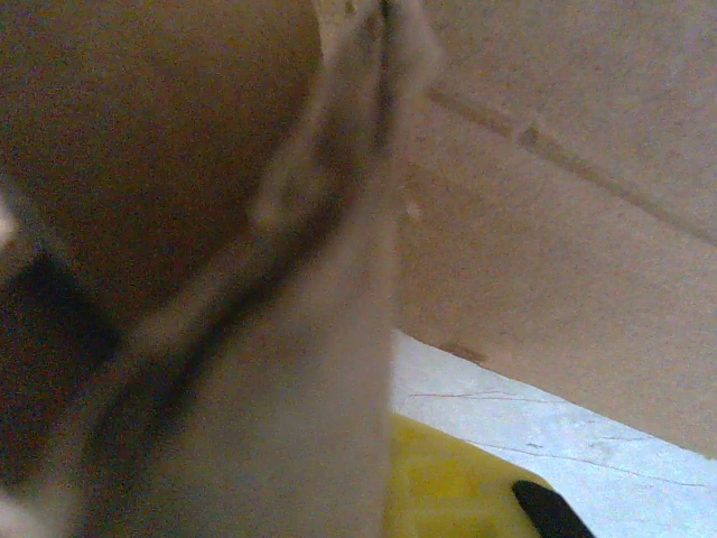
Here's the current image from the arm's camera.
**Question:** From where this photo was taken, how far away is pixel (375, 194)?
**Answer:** About 7.2 centimeters.

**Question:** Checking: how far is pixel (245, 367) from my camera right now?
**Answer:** About 7.3 centimeters.

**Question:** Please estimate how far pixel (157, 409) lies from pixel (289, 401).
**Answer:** About 2.4 centimeters.

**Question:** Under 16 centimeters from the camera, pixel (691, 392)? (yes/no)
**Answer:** Yes.

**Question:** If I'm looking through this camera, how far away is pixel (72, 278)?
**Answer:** About 8.4 centimeters.

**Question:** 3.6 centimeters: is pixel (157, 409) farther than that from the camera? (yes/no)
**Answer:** Yes.

